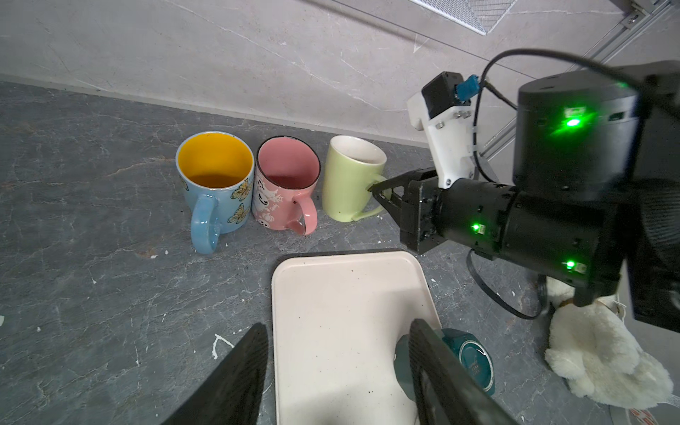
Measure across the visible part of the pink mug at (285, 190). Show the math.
Real span ≈ 13.2 cm
Endpoints: (282, 229), (291, 137)
Span in pixels = √((291 − 282)² + (229 − 137)²) = 92 px
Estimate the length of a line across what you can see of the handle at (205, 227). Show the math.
Real span ≈ 7.1 cm
Endpoints: (205, 194), (205, 254)
Span in pixels = 254 − 194 = 60 px
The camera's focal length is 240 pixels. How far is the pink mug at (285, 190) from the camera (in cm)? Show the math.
Distance = focal length × real span ÷ span in pixels = 240 × 13.2 ÷ 92 = 34.4 cm
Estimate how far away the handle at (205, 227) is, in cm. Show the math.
Distance = focal length × real span ÷ span in pixels = 240 × 7.1 ÷ 60 = 28.4 cm
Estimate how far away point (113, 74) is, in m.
0.410
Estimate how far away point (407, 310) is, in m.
0.398
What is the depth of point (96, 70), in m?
0.400
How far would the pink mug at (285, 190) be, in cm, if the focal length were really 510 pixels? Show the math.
Distance = focal length × real span ÷ span in pixels = 510 × 13.2 ÷ 92 = 73.2 cm
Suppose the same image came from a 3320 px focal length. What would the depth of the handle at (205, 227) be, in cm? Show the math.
Distance = focal length × real span ÷ span in pixels = 3320 × 7.1 ÷ 60 = 392.9 cm
